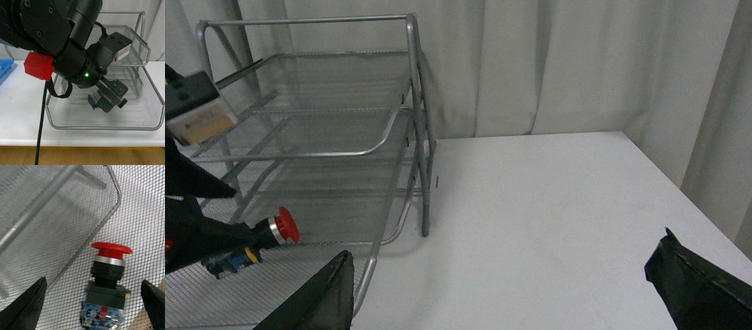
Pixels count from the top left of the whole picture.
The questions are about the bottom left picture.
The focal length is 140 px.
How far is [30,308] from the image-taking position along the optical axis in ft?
0.249

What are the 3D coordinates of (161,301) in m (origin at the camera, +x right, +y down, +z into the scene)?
(0.045, 0.031, 0.078)

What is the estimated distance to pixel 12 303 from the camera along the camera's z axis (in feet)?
0.237

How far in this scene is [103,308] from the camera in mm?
112

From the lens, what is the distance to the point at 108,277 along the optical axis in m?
0.115

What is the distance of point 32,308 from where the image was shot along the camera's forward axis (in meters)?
0.078

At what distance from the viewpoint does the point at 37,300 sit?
0.084 metres

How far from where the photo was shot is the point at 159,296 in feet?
0.265

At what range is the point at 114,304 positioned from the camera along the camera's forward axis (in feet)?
0.360

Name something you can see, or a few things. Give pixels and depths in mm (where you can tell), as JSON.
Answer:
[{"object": "rack", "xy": [148, 217]}, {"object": "button", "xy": [108, 278], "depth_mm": 115}]

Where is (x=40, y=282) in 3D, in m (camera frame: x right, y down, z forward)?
(-0.028, 0.023, 0.090)
